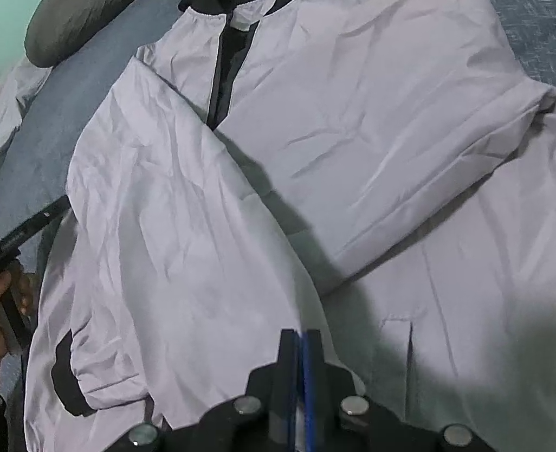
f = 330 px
Question: What depth does the camera see the spot at pixel (523, 347) at? No need to be exact. Tell me briefly.
Answer: 4 in or so.

Question: From where this photo was taken, how far away is the spot at pixel (178, 385)? No need to be exact. Tell me briefly.
Answer: About 7 in from the camera.

Question: Next, the distance between the spot at pixel (140, 413) and the spot at pixel (126, 89). No need to be exact. Tell me briefly.
Answer: Looks like 14 in.

Question: Would you say the spot at pixel (95, 45) lies more than 55 in from where the camera is?
Answer: no

Question: Quick one: how much further out is the spot at pixel (126, 89) than the spot at pixel (348, 303)? No need to be exact. Tell me briefly.
Answer: Depth difference is 7 in.

Question: Tell which is farther away: the spot at pixel (140, 413) or the spot at pixel (422, 127). Tell me briefly.
Answer: Probably the spot at pixel (140, 413).

